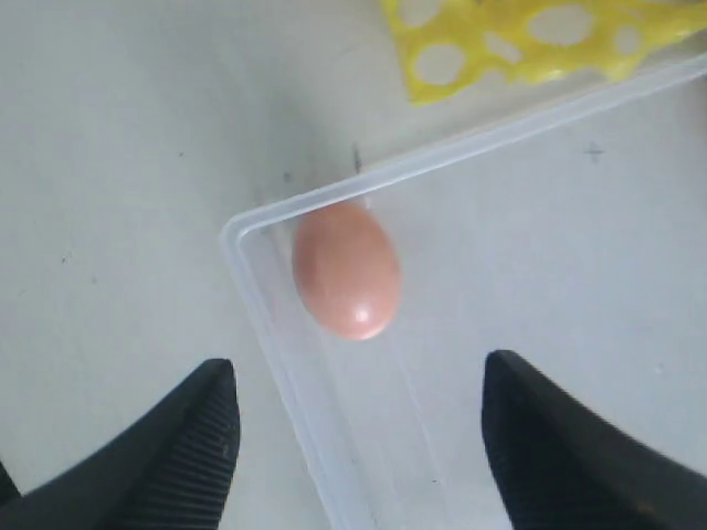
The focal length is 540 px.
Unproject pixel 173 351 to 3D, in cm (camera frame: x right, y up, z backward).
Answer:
(-8.4, -5.1, -25.7)

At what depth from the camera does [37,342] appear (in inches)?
10.05

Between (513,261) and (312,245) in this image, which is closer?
(312,245)

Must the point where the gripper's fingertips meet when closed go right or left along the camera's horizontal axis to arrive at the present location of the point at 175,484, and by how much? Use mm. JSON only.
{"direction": "left", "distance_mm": 28}

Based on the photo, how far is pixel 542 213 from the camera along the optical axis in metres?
0.25

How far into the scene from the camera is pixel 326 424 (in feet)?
0.87

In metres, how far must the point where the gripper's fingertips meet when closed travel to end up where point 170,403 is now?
0.04

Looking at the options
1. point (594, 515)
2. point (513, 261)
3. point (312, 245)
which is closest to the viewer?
point (594, 515)

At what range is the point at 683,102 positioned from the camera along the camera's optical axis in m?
0.24

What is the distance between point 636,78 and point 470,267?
0.362 feet

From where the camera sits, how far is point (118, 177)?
24.2cm

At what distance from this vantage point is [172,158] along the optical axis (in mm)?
241

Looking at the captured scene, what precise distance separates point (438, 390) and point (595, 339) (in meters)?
0.08

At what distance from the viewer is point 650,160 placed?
248 mm

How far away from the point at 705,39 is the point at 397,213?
0.501 ft

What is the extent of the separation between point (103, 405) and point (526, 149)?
0.756ft

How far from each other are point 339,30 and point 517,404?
18.5 cm

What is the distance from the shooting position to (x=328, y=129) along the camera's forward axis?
0.789 feet

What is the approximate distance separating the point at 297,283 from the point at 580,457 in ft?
0.54

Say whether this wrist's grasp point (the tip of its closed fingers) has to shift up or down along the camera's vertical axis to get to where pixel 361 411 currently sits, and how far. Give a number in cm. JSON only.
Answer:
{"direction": "down", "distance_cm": 4.7}

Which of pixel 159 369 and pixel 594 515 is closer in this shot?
pixel 594 515

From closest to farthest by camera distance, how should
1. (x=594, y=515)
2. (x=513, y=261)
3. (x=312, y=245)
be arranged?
(x=594, y=515) < (x=312, y=245) < (x=513, y=261)

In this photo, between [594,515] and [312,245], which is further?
[312,245]

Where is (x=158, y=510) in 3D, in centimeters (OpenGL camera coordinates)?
(-2.7, -3.7, -7.6)

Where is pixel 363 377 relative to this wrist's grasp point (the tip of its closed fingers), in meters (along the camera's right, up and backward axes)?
(0.004, -0.030, -0.140)

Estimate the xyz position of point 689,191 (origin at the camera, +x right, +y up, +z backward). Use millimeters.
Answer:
(154, 24, -251)

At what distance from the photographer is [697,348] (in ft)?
0.86
